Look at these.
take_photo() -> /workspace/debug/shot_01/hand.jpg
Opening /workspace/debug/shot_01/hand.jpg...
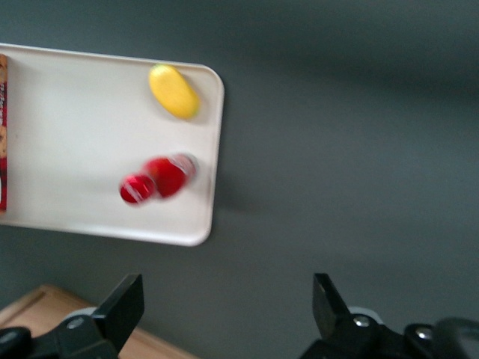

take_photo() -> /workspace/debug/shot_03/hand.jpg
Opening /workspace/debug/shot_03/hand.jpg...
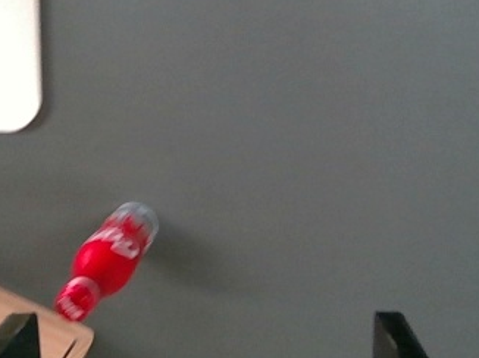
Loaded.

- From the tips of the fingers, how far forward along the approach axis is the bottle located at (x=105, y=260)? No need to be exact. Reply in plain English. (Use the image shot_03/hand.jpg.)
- 32 cm in the pointing direction.
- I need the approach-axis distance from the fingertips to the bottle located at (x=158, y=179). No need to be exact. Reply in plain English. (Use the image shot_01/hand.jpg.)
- Roughly 15 cm ahead of the tips.
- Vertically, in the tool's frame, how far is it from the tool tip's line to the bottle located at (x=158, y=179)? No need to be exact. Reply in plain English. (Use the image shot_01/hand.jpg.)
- 3 cm up.
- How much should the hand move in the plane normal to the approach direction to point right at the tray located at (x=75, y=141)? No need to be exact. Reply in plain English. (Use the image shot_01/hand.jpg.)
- Slide 25 cm left and 7 cm up.
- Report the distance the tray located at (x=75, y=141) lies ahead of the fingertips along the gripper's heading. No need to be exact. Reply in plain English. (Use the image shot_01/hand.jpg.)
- 29 cm in the pointing direction.
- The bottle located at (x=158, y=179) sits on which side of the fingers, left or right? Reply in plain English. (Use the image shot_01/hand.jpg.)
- Confirmed: left.
